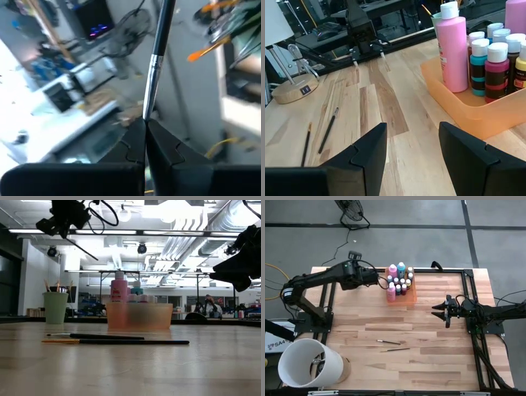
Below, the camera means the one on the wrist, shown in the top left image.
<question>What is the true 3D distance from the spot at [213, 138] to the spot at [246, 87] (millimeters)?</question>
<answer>2232 millimeters</answer>
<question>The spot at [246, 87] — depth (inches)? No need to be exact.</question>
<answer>15 inches</answer>
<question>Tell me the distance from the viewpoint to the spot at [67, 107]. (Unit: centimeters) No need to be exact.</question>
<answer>320 centimeters</answer>
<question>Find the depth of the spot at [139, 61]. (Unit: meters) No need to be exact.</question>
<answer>2.75 meters</answer>
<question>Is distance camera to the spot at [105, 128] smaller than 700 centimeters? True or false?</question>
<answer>true</answer>
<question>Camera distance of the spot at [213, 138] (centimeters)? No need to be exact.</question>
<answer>236 centimeters</answer>
